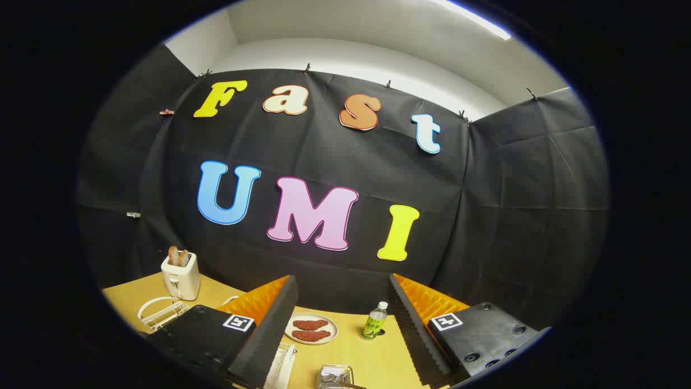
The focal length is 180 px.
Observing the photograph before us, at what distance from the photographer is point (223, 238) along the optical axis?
0.639 m

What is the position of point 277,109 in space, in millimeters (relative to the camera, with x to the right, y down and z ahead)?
(-307, -448, 720)

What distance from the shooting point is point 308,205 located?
0.706 metres

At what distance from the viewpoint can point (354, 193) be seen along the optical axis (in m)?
0.740

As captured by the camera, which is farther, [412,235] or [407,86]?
[407,86]

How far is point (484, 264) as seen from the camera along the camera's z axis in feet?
1.988

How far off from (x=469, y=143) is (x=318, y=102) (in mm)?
876

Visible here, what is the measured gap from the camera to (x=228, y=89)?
0.688 meters

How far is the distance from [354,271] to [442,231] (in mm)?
476

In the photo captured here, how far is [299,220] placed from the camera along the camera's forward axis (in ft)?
2.281

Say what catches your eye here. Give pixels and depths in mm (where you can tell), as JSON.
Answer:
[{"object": "white wire dish rack", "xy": [161, 312]}, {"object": "wooden table", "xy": [375, 360]}, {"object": "white plate", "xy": [312, 329], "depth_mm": 450}, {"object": "small clear basket", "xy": [334, 379]}, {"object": "white toaster", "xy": [180, 275]}, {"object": "green bottle", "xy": [375, 320], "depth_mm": 426}]

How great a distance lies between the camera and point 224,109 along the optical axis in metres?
0.675

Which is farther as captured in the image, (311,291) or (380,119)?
(380,119)

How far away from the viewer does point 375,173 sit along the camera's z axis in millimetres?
763

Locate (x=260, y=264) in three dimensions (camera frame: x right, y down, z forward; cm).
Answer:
(-35.4, 32.6, 65.4)

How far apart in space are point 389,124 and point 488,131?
0.620m

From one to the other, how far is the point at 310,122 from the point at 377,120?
0.310 m

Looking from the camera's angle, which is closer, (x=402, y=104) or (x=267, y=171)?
(x=267, y=171)
